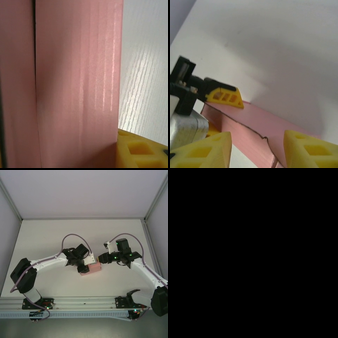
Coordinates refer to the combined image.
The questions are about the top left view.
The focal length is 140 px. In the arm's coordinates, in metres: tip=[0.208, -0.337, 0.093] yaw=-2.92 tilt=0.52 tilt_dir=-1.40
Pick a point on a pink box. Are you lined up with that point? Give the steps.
Pink box: at (75, 85)
Going straight down, the gripper lands at: (81, 134)
Gap right in the picture ~ -0.002 m
Gap up in the picture ~ 0.030 m
Picture right, in the arm's axes = (cos(yaw), sin(yaw)) = (cos(-2.92), sin(-2.92)) = (-0.976, -0.220)
Picture up, in the arm's axes = (-sin(yaw), cos(yaw)) = (0.220, -0.976)
Move = gap right * picture right + gap up * picture up = -0.002 * (-0.976, -0.220) + 0.030 * (0.220, -0.976) = (0.009, -0.029) m
Target = tip + move = (0.208, -0.337) + (0.009, -0.029) = (0.217, -0.366) m
Distance to move = sqrt(0.009**2 + (-0.029)**2) = 0.030 m
Lined up (within 0.02 m)? 0.030 >= 0.02, so no
